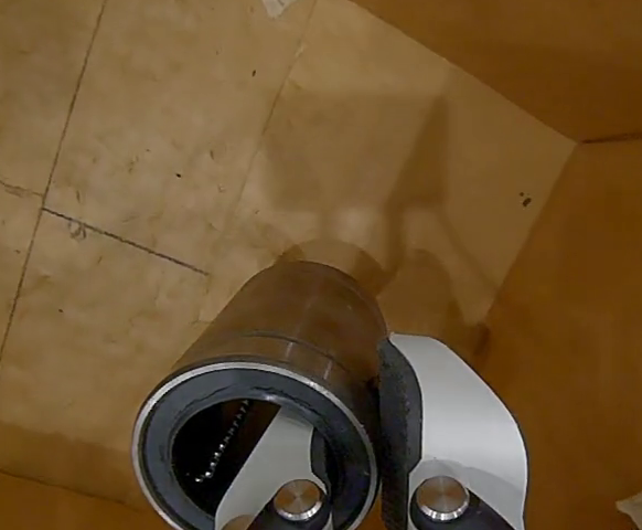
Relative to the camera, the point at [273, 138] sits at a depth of 21.6 centimeters.
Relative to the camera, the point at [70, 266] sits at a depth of 21.9 centimeters.
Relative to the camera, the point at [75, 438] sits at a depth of 22.9 centimeters.
